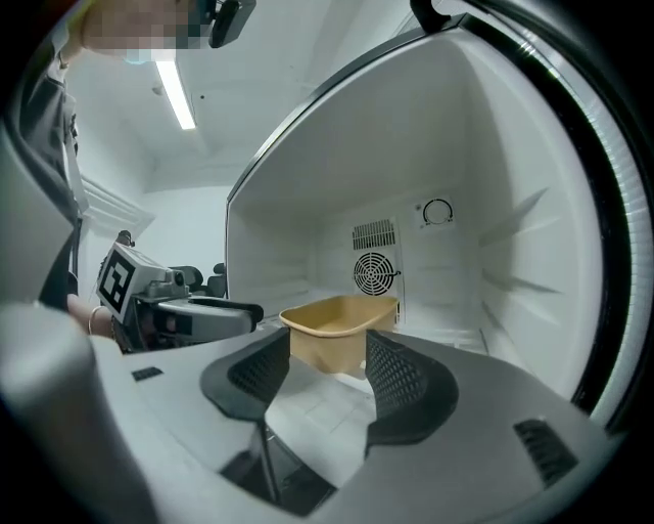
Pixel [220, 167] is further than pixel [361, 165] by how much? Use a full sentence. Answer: Pixel [220, 167] is more remote from the camera than pixel [361, 165] by 197.0 centimeters.
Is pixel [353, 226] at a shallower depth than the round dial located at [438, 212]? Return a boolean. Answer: false
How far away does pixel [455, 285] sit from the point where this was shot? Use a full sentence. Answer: The camera's distance to pixel [455, 285] comes out to 19.1 centimeters.
